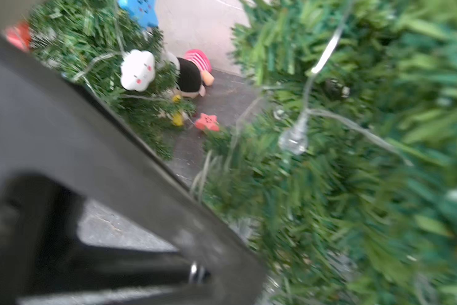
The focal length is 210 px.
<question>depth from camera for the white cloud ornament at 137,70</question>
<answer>The image puts the white cloud ornament at 137,70 at a depth of 10.3 inches.</answer>
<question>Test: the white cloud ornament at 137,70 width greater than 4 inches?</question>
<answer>No.</answer>
